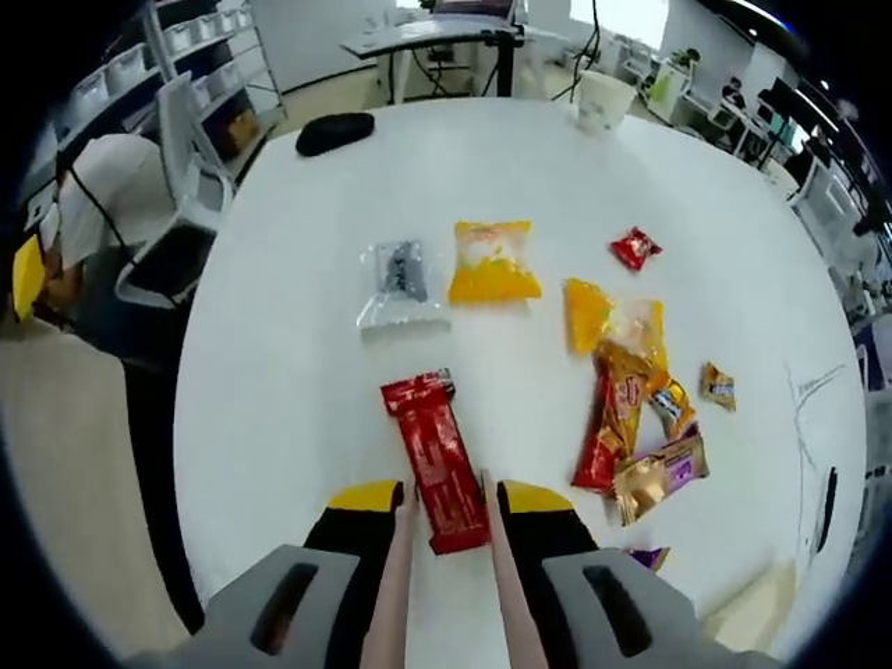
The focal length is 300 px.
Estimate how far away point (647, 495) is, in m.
0.114
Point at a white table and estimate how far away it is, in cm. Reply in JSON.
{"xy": [293, 404], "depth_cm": 15.9}
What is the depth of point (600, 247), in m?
0.197
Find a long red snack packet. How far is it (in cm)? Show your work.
Position in the image: (435, 460)
Opposite edges: (413, 471), (467, 455)
Apparent span = √((467 − 413)² + (471 − 455)²) = 56 px
True span ≈ 2.7 cm
Depth = focal length × true span ÷ apparent span = 300 × 2.7 ÷ 56 = 14.5 cm
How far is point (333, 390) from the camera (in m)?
0.162
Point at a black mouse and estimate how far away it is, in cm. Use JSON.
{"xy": [335, 133], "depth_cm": 25.4}
